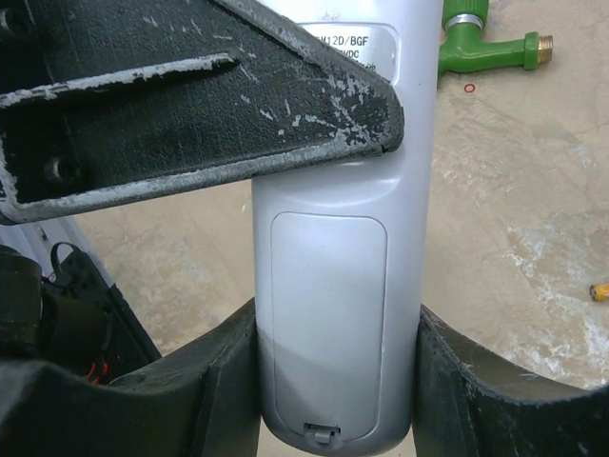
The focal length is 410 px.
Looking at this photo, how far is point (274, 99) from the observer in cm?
8.4

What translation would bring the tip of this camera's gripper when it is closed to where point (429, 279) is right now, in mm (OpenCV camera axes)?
(81, 10, 152)

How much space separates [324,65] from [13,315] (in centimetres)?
31.7

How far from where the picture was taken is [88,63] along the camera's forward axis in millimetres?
91

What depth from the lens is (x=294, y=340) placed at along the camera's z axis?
0.10 metres

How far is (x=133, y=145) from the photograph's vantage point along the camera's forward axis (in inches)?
3.63

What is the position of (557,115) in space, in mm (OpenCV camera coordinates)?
(195, -87, 302)

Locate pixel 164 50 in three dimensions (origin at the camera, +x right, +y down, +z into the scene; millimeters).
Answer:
(-28, -36, 87)

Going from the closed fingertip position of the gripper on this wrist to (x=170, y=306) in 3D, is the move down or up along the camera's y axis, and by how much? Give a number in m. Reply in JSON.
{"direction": "down", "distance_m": 0.043}

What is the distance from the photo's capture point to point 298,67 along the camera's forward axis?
0.08 m

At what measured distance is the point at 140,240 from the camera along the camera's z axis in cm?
43.2

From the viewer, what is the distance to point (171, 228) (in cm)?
42.0

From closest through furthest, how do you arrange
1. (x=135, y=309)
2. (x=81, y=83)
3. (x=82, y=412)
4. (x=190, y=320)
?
(x=82, y=412)
(x=81, y=83)
(x=190, y=320)
(x=135, y=309)

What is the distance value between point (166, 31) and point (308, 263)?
0.06 meters

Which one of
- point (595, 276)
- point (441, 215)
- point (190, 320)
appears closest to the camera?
point (595, 276)

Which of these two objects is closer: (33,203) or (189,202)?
(33,203)

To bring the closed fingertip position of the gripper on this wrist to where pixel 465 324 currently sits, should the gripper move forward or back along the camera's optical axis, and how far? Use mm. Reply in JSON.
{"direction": "forward", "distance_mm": 131}

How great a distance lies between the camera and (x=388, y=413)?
105mm

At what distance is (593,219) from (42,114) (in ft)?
1.01

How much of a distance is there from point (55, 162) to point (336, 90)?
0.203ft

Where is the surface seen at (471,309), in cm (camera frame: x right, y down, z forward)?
(11.8, 5.7, 28.0)

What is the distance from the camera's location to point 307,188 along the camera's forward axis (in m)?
0.10

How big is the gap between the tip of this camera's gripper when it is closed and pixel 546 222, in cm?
21.0

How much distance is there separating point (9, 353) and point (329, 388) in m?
0.29

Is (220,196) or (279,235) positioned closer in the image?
(279,235)

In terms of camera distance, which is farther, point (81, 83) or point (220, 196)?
point (220, 196)

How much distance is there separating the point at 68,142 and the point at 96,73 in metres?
0.02
